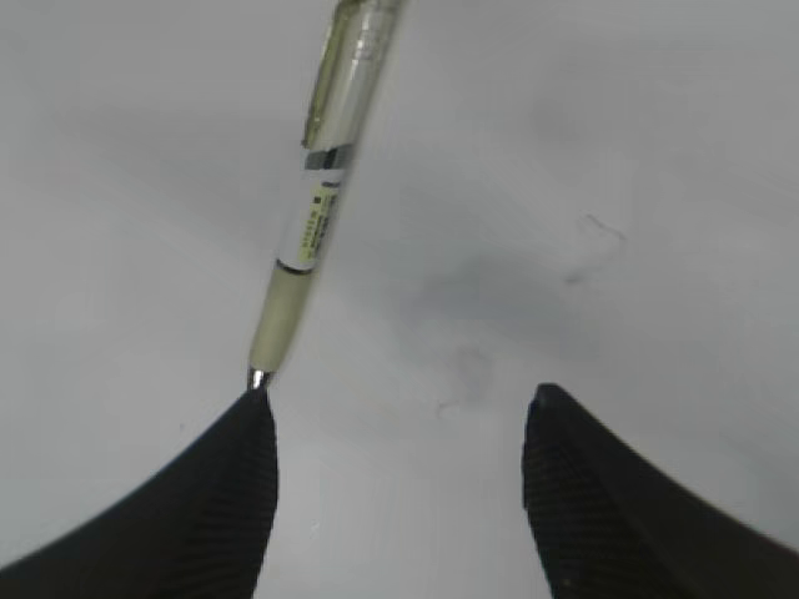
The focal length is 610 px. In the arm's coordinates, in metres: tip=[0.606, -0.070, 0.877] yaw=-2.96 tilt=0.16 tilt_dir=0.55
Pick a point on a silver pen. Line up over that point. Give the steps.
Silver pen: pixel (365, 24)
Where the gripper would land: (430, 241)
Offset right in the image ~ -0.018 m
Offset up in the image ~ 0.061 m
Image right, in the arm's axes = (cos(yaw), sin(yaw)) = (cos(-2.96), sin(-2.96)) = (-0.984, -0.181)
Image up, in the arm's axes = (-sin(yaw), cos(yaw)) = (0.181, -0.984)
Move = offset right * image right + offset up * image up = -0.018 * (-0.984, -0.181) + 0.061 * (0.181, -0.984) = (0.029, -0.057) m
Target = tip + move = (0.606, -0.070) + (0.029, -0.057) = (0.635, -0.127) m
Distance to move = sqrt(0.029**2 + (-0.057)**2) = 0.064 m
Already lined up (within 0.02 m)? 0.064 >= 0.02, so no
